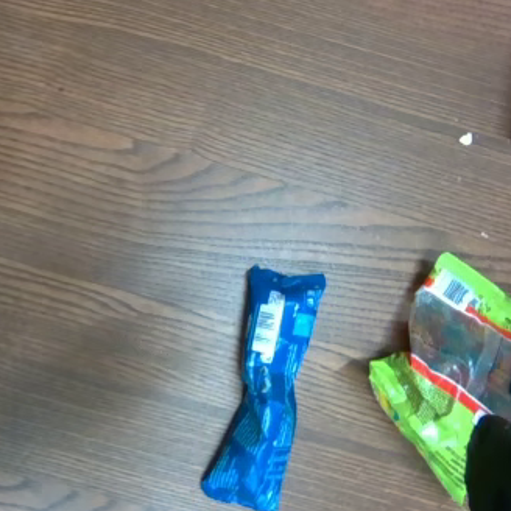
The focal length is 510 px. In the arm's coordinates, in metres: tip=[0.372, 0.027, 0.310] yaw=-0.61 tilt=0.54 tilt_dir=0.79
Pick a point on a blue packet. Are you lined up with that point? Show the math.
Blue packet: at (245, 475)
Going straight down, the gripper lands at: (152, 334)
Offset right in the picture ≈ 0.071 m
Offset up in the picture ≈ -0.105 m
Picture right, in the arm's axes = (cos(yaw), sin(yaw)) = (cos(-0.61), sin(-0.61)) = (0.820, -0.573)
Picture up, in the arm's axes = (-sin(yaw), cos(yaw)) = (0.573, 0.820)
Move = offset right * picture right + offset up * picture up = 0.071 * (0.820, -0.573) + (-0.105) * (0.573, 0.820) = (-0.002, -0.127) m
New position = tip + move = (0.372, 0.027) + (-0.002, -0.127) = (0.370, -0.100) m
Length of the move = sqrt((-0.002)^2 + (-0.127)^2) = 0.127 m
Lined up (within 0.02 m)? 0.127 >= 0.02, so no
